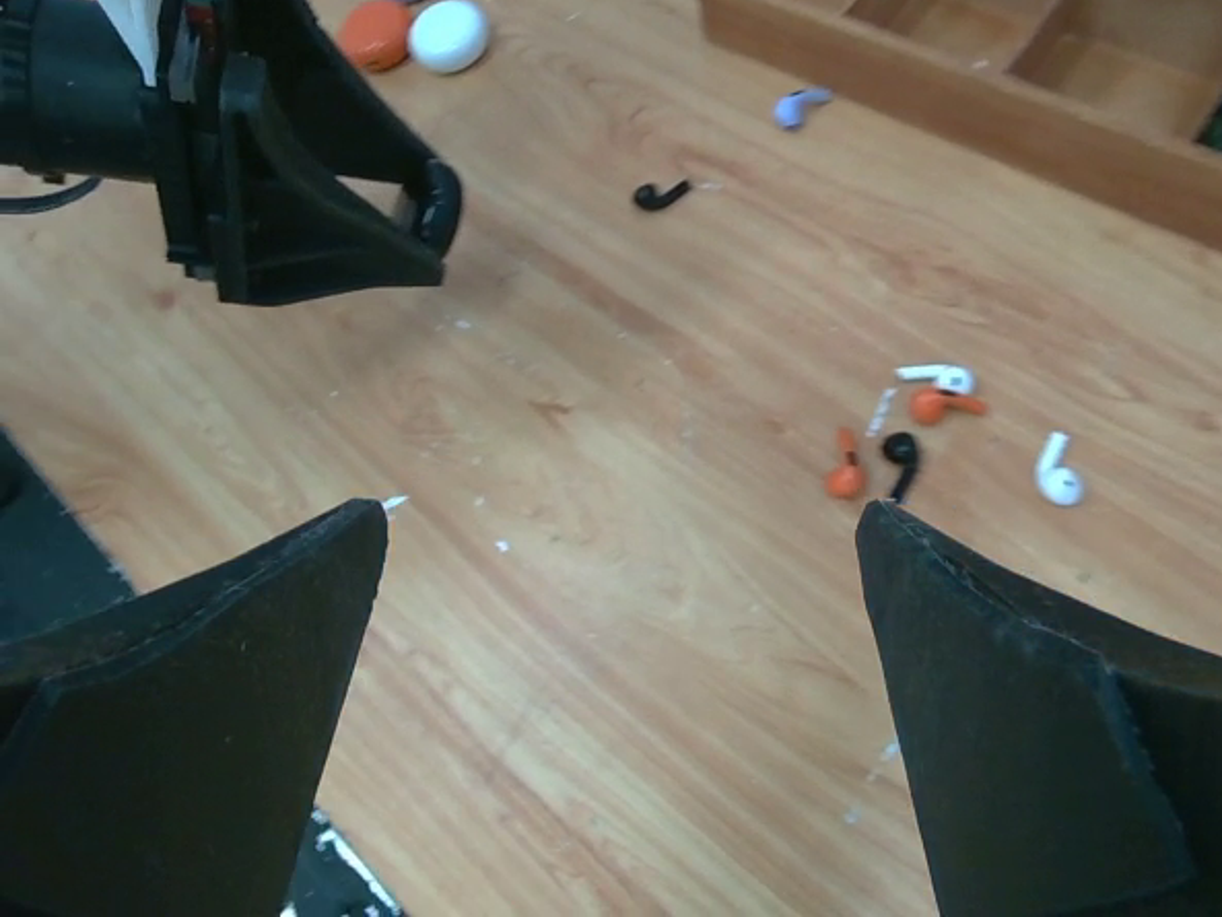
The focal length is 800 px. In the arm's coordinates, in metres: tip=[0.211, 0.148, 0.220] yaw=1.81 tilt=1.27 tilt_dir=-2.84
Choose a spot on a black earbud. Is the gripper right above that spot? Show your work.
Black earbud: at (899, 448)
Going straight down, the gripper lands at: (727, 652)
Offset right in the image ≈ 0.079 m
Offset up in the image ≈ 0.085 m
Image right, in the arm's axes = (cos(yaw), sin(yaw)) = (cos(1.81), sin(1.81)) = (-0.237, 0.972)
Image up, in the arm's axes = (-sin(yaw), cos(yaw)) = (-0.972, -0.237)
Move = offset right · image right + offset up · image up = 0.079 · (-0.237, 0.972) + 0.085 · (-0.972, -0.237) = (-0.101, 0.057) m
Target = tip + move = (0.211, 0.148) + (-0.101, 0.057) = (0.110, 0.205) m
Length of the move = √((-0.101)² + 0.057²) = 0.116 m
Lined up (within 0.02 m)? 0.116 ≥ 0.02, so no
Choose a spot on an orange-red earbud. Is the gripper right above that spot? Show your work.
Orange-red earbud: at (845, 483)
Going straight down, the gripper lands at: (727, 652)
Offset right in the image ≈ 0.054 m
Offset up in the image ≈ 0.069 m
Image right, in the arm's axes = (cos(yaw), sin(yaw)) = (cos(1.81), sin(1.81)) = (-0.237, 0.972)
Image up, in the arm's axes = (-sin(yaw), cos(yaw)) = (-0.972, -0.237)
Move = offset right · image right + offset up · image up = 0.054 · (-0.237, 0.972) + 0.069 · (-0.972, -0.237) = (-0.080, 0.036) m
Target = tip + move = (0.211, 0.148) + (-0.080, 0.036) = (0.131, 0.184) m
Length of the move = √((-0.080)² + 0.036²) = 0.088 m
Lined up (within 0.02 m)? 0.088 ≥ 0.02, so no
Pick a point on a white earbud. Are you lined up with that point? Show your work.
White earbud: at (1060, 483)
Going straight down, the gripper lands at: (727, 652)
Offset right in the image ≈ 0.142 m
Offset up in the image ≈ 0.065 m
Image right, in the arm's axes = (cos(yaw), sin(yaw)) = (cos(1.81), sin(1.81)) = (-0.237, 0.972)
Image up, in the arm's axes = (-sin(yaw), cos(yaw)) = (-0.972, -0.237)
Move = offset right · image right + offset up · image up = 0.142 · (-0.237, 0.972) + 0.065 · (-0.972, -0.237) = (-0.097, 0.123) m
Target = tip + move = (0.211, 0.148) + (-0.097, 0.123) = (0.114, 0.271) m
Length of the move = √((-0.097)² + 0.123²) = 0.157 m
Lined up (within 0.02 m)? 0.157 ≥ 0.02, so no
